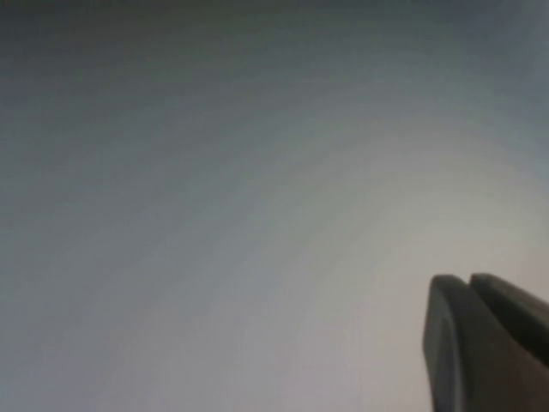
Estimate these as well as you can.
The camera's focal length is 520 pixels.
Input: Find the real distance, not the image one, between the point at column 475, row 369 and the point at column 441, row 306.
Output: 2.4 centimetres
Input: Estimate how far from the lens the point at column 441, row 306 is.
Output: 10.1 centimetres
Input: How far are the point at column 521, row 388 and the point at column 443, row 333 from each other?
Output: 2.0 centimetres
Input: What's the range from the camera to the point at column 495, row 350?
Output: 8.3 centimetres
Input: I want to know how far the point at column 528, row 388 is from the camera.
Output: 7.3 centimetres
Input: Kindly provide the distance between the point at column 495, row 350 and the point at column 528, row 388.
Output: 1.0 centimetres
